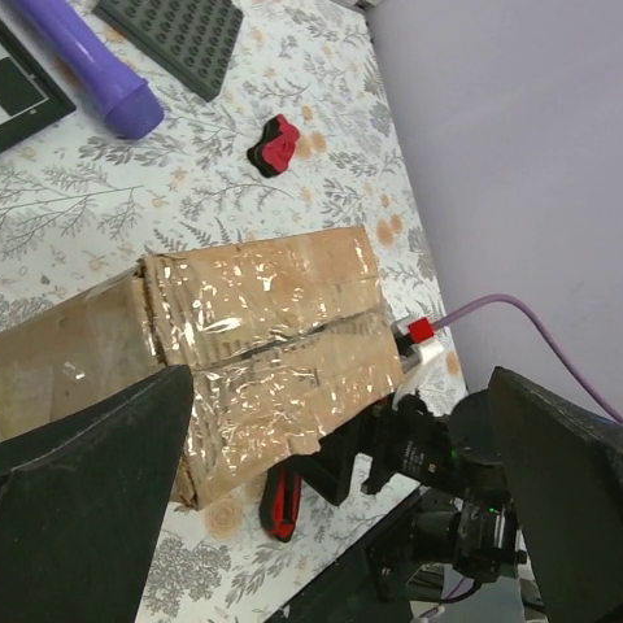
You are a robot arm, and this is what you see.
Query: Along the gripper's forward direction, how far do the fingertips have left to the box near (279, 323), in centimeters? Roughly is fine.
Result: 8
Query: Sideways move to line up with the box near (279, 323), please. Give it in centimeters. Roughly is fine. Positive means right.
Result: -3
